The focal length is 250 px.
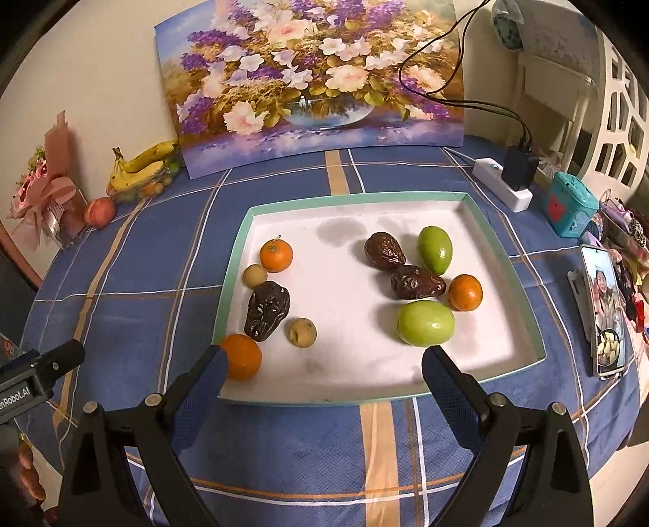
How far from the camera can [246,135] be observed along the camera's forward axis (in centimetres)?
40.4

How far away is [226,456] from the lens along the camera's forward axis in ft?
0.53

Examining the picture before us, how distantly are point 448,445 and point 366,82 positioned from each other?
526mm

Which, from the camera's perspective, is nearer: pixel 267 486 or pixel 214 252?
pixel 267 486

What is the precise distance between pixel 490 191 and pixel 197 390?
0.45 meters

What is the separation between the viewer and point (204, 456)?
15.9cm

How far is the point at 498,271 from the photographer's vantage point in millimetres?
227

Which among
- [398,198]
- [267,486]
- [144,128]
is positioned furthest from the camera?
[144,128]

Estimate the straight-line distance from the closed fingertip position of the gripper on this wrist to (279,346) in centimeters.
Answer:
10.1

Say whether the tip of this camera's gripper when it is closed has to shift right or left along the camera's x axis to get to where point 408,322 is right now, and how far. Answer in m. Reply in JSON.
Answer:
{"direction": "right", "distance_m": 0.065}

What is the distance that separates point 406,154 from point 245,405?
0.46 m

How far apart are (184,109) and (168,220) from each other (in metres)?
0.23

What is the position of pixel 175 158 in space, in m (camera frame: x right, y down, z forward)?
(-0.339, -0.275, 0.447)

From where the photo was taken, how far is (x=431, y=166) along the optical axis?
14.69 inches

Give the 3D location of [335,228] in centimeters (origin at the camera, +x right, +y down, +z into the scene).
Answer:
(1.5, -6.1, 29.9)

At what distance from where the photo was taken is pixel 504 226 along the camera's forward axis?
0.27 metres

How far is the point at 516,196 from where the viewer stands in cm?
27.8

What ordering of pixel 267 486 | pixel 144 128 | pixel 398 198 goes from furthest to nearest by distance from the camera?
pixel 144 128, pixel 398 198, pixel 267 486

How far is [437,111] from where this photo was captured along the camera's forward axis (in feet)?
1.21

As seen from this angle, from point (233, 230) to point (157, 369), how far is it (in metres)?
0.20

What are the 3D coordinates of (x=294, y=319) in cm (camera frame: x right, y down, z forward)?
(-2.7, 3.9, 23.2)

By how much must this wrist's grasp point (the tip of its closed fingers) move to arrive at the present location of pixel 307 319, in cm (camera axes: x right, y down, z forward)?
(-1.5, -0.1, 8.5)

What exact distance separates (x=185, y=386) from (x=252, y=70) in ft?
1.59

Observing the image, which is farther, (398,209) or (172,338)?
(398,209)

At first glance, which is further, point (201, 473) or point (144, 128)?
point (144, 128)

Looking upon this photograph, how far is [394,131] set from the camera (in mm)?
405

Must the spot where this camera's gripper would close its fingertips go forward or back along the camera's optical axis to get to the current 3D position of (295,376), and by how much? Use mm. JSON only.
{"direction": "forward", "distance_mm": 71}
